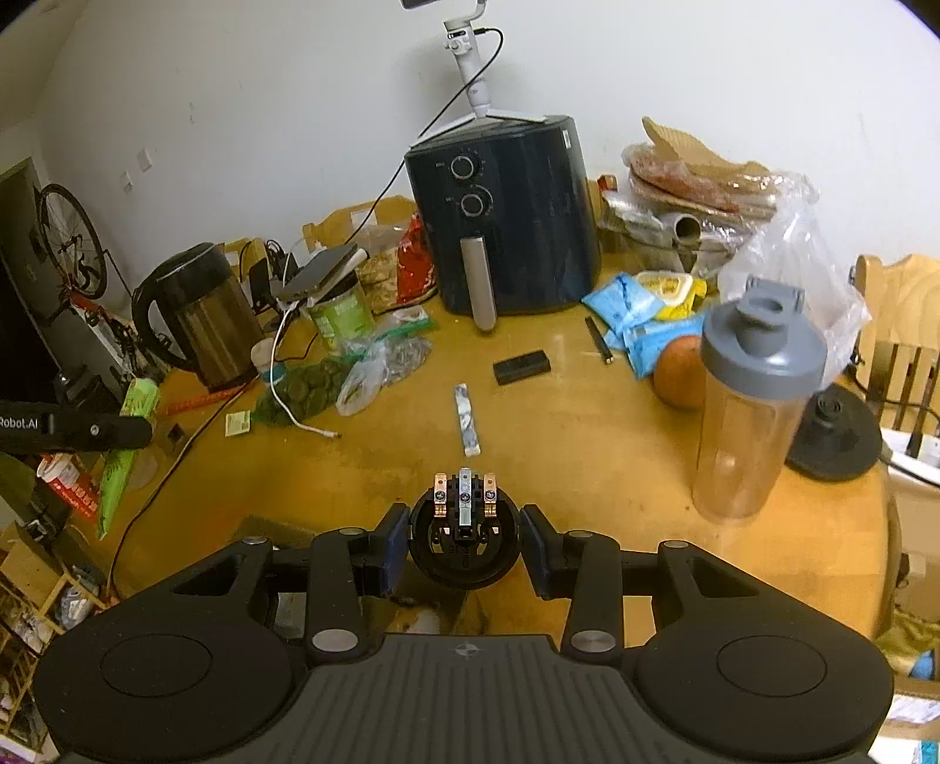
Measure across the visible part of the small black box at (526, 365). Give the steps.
Real size ~ 7.1 cm
Endpoints: (494, 375), (548, 359)
Apparent size = sqrt((548 - 494)**2 + (375 - 359)**2) = 56 px
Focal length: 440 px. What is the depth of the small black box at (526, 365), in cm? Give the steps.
Distance from the camera = focal length * real size / apparent size = 440 * 7.1 / 56 = 55.8 cm
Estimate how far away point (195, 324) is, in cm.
66.2
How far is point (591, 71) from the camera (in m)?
0.622
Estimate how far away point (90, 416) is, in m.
0.162
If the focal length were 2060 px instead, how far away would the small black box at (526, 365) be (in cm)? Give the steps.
Distance from the camera = focal length * real size / apparent size = 2060 * 7.1 / 56 = 261.2 cm
